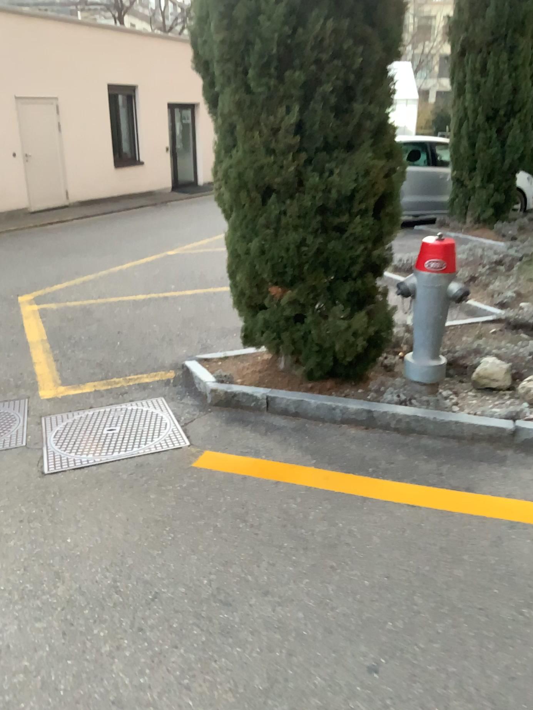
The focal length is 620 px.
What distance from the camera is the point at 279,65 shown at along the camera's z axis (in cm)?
281

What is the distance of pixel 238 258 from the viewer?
3.39 m

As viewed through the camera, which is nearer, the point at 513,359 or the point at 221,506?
the point at 221,506

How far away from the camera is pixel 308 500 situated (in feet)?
8.32

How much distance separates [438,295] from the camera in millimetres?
3195

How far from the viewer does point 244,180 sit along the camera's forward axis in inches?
121

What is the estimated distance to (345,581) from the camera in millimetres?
2083

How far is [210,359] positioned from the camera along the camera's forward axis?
13.1ft

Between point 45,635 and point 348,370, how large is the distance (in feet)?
7.02

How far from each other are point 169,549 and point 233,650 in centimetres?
54

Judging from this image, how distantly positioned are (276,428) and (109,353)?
5.95 feet

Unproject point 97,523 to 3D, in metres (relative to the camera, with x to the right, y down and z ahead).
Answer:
(-0.67, 0.66, 2.44)

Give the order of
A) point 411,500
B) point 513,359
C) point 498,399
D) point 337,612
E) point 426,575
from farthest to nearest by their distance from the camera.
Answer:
1. point 513,359
2. point 498,399
3. point 411,500
4. point 426,575
5. point 337,612

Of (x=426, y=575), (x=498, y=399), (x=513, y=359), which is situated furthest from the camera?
(x=513, y=359)

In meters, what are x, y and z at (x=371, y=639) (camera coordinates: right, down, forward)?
(0.31, 0.84, 1.85)

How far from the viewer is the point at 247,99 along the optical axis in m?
2.90

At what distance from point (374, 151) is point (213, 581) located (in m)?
2.14

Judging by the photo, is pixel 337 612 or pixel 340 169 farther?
pixel 340 169

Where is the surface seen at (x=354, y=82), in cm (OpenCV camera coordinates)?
(42, -129, 289)

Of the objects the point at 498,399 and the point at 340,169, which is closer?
the point at 340,169

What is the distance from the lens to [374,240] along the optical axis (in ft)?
10.5

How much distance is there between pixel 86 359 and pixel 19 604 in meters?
2.49

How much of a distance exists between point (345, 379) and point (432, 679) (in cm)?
198
